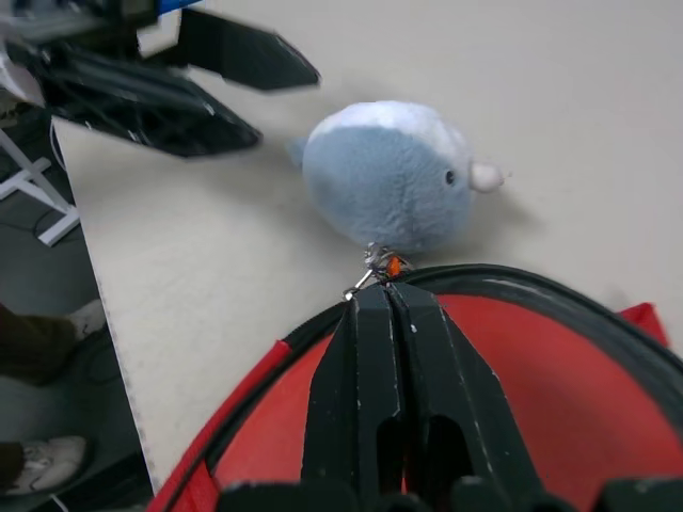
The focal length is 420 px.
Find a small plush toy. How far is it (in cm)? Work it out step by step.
Position in the image: (395, 181)
Endpoints: (332, 115), (454, 237)
Size in the image = sqrt((454 - 332)**2 + (237 - 115)**2) = 173 px
Physical size ~ 7.6 cm
Depth = focal length * physical size / size in the image = 420 * 7.6 / 173 = 18.5 cm
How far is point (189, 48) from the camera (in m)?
0.21
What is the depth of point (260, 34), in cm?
19.6
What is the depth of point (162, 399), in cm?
18.9
